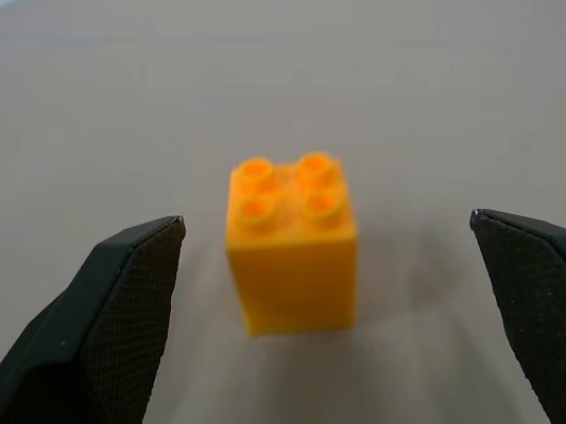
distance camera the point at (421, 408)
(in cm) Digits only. 10.0
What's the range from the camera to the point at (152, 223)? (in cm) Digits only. 9.8
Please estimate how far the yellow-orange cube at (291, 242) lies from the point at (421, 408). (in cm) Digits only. 5.1
